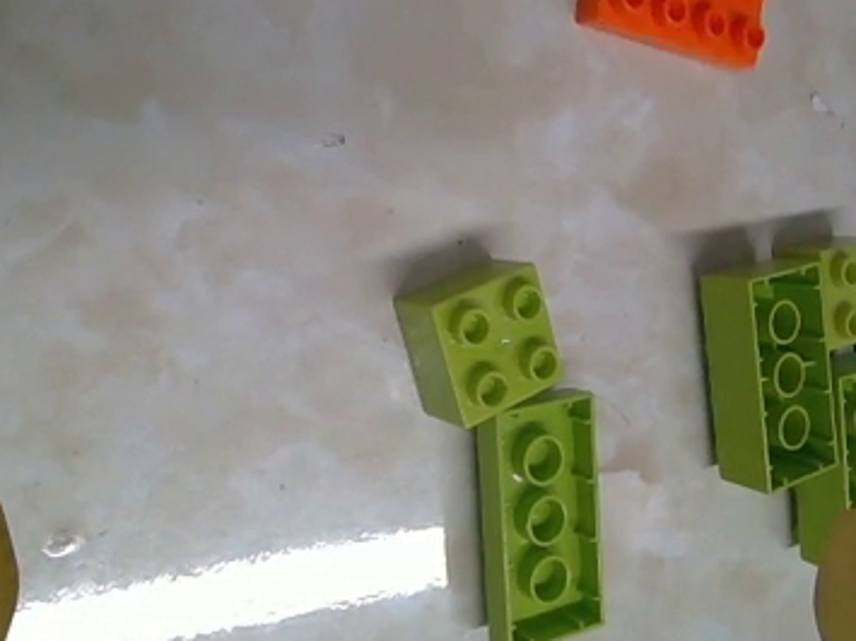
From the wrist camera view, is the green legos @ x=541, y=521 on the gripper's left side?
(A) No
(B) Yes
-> (A)
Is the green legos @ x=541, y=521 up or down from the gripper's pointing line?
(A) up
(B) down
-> (B)
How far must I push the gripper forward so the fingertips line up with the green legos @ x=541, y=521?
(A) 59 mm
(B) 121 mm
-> (B)
